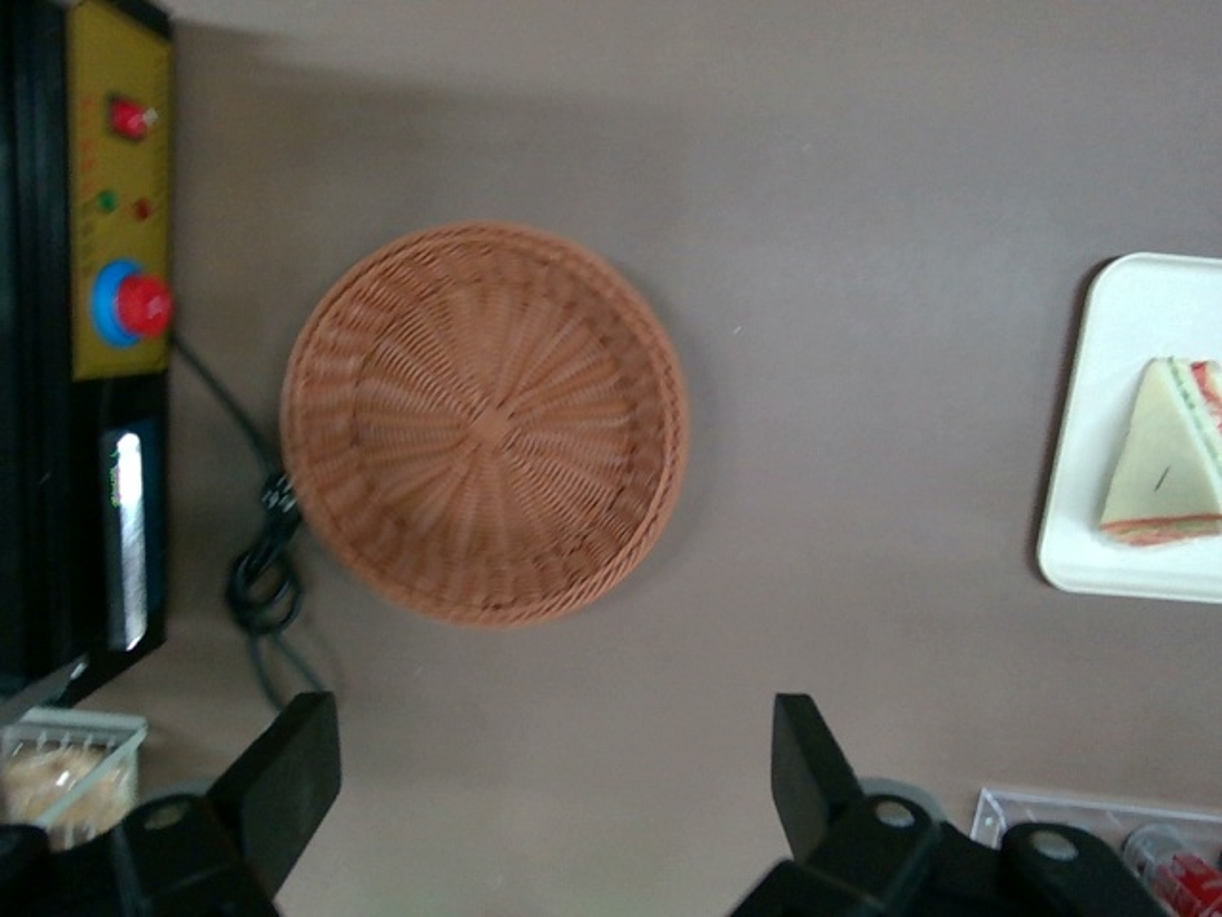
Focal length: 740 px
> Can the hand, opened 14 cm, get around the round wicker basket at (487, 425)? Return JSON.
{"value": false}
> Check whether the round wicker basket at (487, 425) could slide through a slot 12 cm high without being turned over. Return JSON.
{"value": true}
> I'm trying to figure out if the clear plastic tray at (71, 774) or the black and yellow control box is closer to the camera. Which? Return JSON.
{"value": "black and yellow control box"}
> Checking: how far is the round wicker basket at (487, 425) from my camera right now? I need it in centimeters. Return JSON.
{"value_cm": 57.2}
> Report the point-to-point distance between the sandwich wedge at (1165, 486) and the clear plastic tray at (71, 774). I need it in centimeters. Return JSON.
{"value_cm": 91.3}
